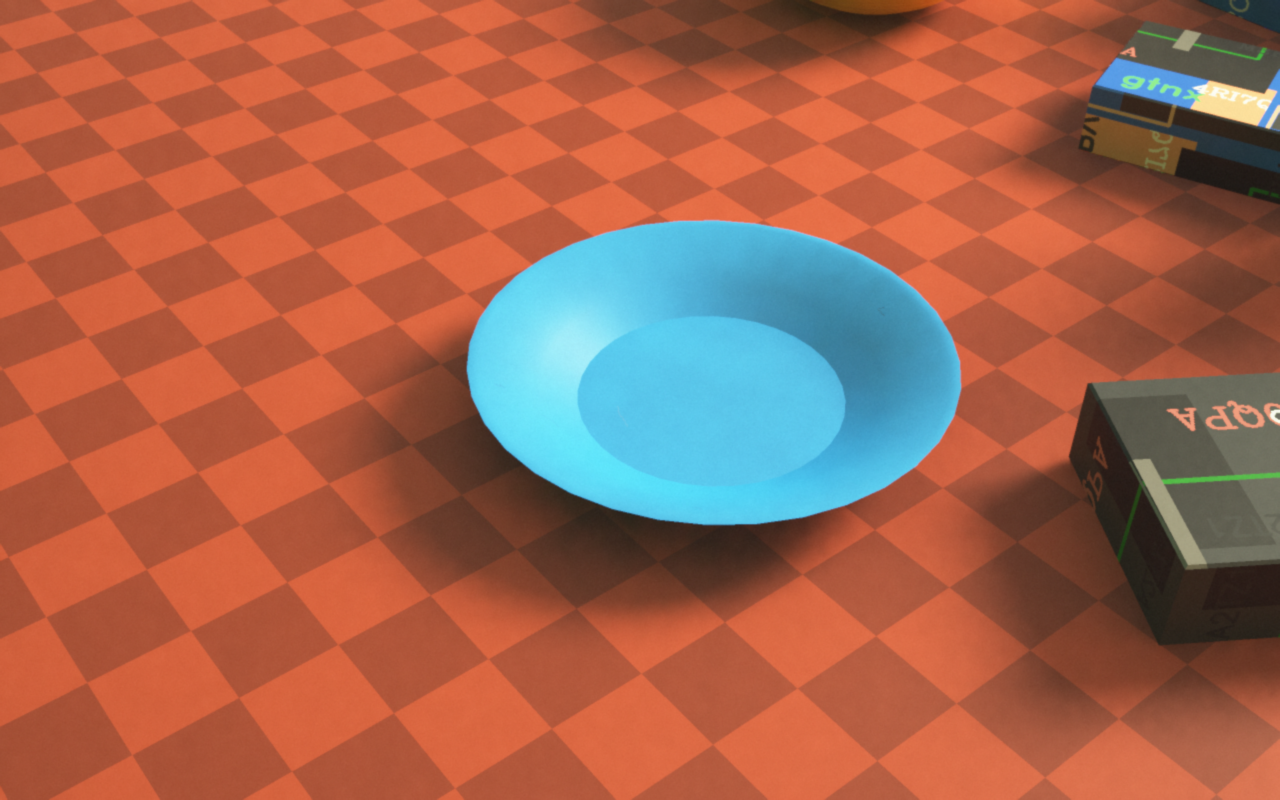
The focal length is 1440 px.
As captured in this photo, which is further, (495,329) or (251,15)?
(251,15)

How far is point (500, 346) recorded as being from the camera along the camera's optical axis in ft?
1.44

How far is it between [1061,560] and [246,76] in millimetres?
402

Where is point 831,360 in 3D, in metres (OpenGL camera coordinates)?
(0.061, 0.013, -0.456)

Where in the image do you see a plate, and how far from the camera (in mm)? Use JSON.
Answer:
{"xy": [714, 372], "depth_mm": 452}

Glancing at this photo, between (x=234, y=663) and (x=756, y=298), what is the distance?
0.20 m

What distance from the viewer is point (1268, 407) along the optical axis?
39.9cm

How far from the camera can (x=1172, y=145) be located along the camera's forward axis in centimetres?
54.6

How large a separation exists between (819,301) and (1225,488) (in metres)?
0.14

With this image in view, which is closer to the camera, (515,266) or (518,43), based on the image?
(515,266)

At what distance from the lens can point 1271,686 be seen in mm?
361

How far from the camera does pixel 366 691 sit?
0.36 metres

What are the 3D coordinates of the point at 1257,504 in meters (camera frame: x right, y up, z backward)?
(0.158, -0.027, -0.369)

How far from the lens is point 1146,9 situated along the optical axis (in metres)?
0.67

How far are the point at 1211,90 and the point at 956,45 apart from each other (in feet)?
0.42

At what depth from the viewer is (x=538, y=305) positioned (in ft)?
1.51

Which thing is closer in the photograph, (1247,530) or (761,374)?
(1247,530)

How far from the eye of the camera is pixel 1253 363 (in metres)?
0.46
